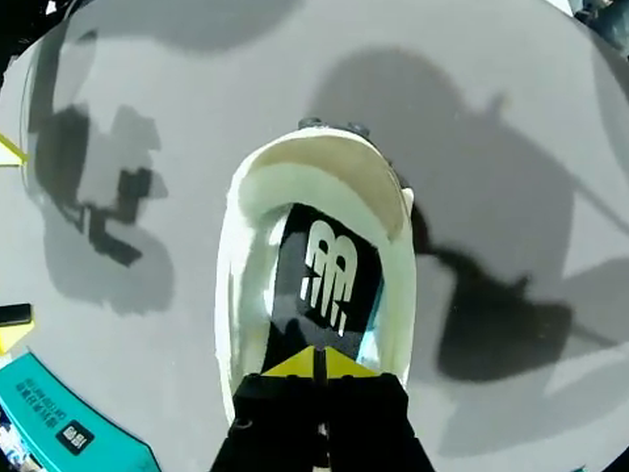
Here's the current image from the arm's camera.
> Which of the black insole located at [330, 276] or the surface at [152, 251] is the shorter distance from the camera?
Closer: the black insole located at [330, 276]
> what is distance of the surface at [217, 109] to the camera
(in cm)
18.1 cm or so.
> i need the depth for the surface at [533, 334]
(in cm)
It's 16.8 cm away.
> Distance from camera to the surface at [427, 447] minus distance to the surface at [331, 105]: what is it (cm)?
By about 2.7 cm.
> Along the viewing direction, how far away is the surface at [412, 191] (cm)?
About 16.9 cm.
